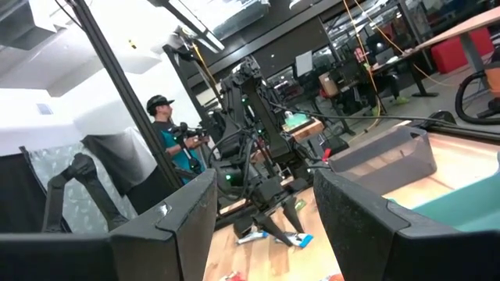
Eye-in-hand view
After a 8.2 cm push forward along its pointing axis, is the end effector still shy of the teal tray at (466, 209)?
Yes.
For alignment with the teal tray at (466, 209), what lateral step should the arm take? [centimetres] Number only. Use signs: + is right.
27.8
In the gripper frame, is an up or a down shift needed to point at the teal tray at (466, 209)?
down
